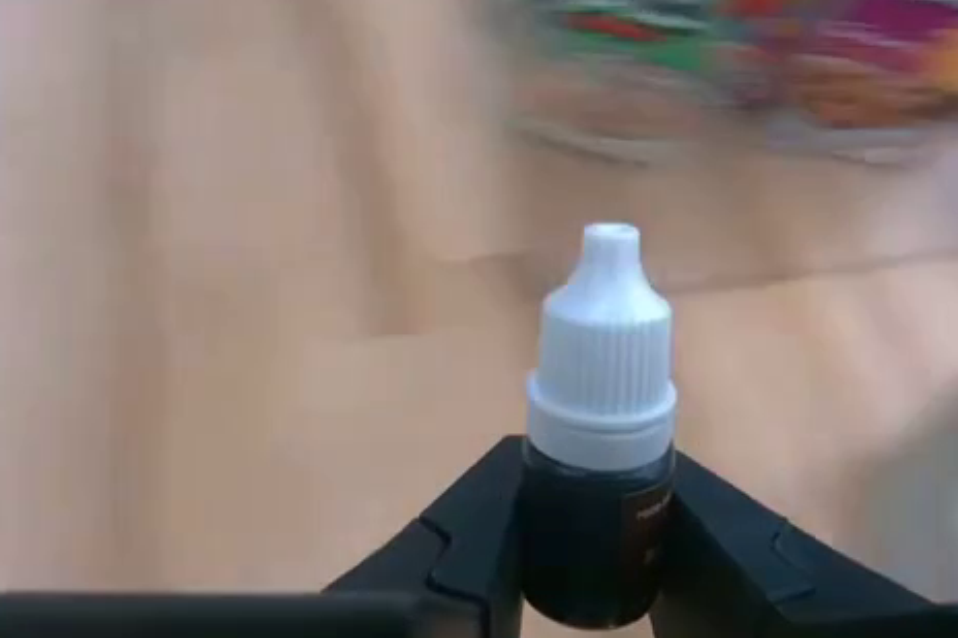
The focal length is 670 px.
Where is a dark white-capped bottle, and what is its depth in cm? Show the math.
Position in the image: (597, 486)
Endpoints: (586, 627), (614, 223)
Size in the image = sqrt((614 - 586)^2 + (627 - 223)^2) = 405 px
Actual size: about 5.0 cm
Depth = focal length * actual size / size in the image = 670 * 5.0 / 405 = 8.3 cm
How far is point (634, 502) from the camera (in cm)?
8.0
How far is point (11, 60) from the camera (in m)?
0.256
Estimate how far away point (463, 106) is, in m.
0.275
